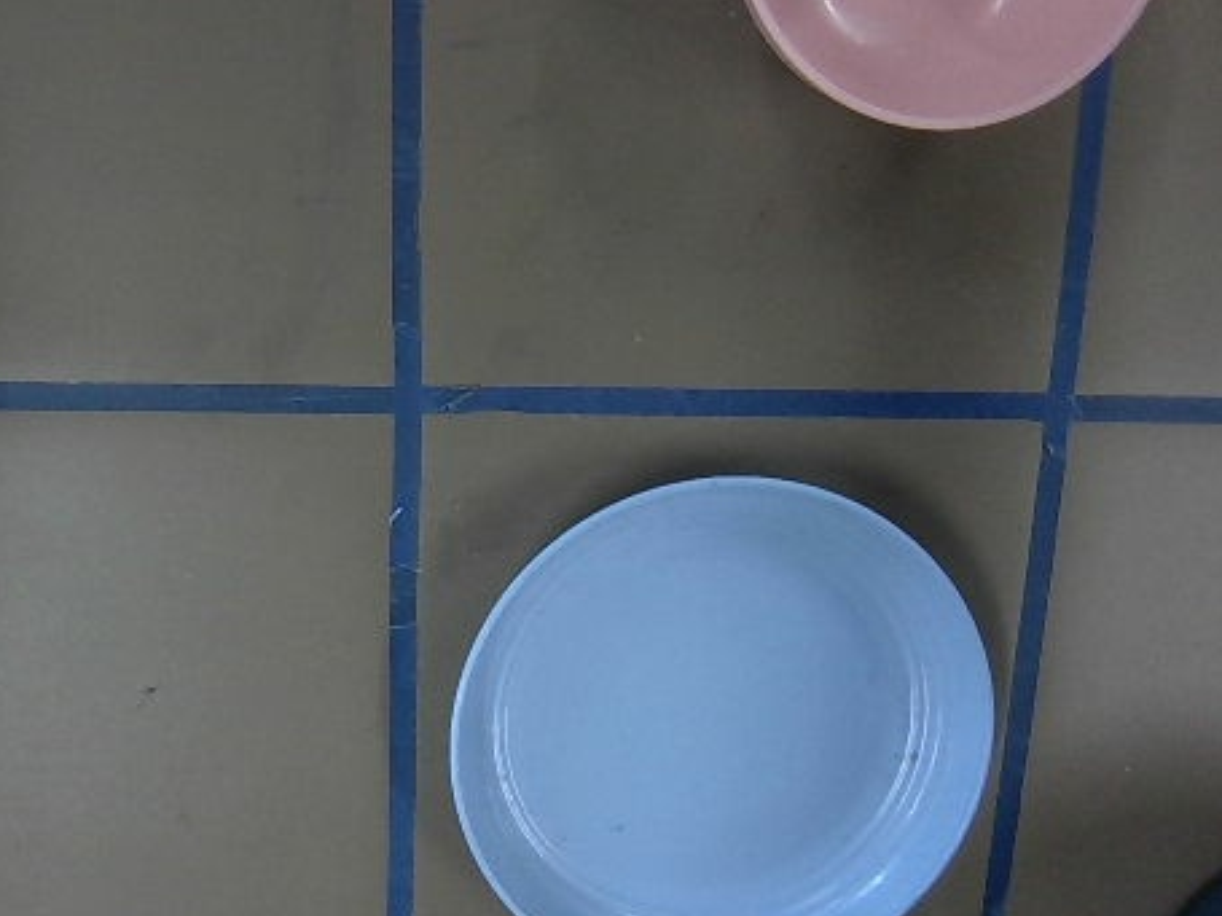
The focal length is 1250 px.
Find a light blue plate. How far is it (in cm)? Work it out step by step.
Pixel: (723, 715)
Edges: (452, 734), (992, 734)
Size in the image = 992 - 452 = 540 px
Actual size ~ 19.9 cm
Distance from the camera = focal length * actual size / size in the image = 1250 * 19.9 / 540 = 46.1 cm
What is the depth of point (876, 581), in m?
0.46
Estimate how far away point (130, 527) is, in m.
0.45
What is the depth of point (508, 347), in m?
0.45
